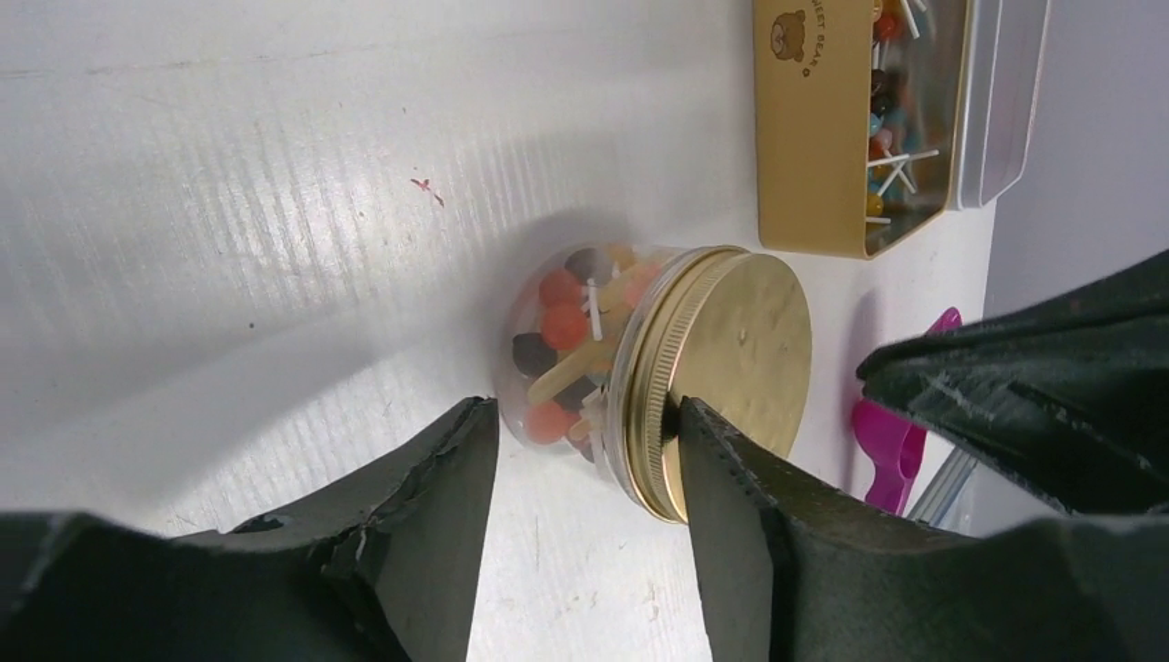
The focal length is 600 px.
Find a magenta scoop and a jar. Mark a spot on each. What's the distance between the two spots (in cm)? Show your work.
Magenta scoop: pixel (891, 440), depth: about 39.0 cm
Jar: pixel (647, 324), depth: about 15.2 cm
Offset in the image plane: about 19.5 cm
Depth offset = 39.0 - 15.2 = 23.8 cm
Distance = sqrt(offset in the image plane^2 + depth offset^2) = sqrt(19.5^2 + 23.8^2) = 30.8 cm
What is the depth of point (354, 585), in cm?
6.1
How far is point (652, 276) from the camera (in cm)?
16.4
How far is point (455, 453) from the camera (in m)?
0.103
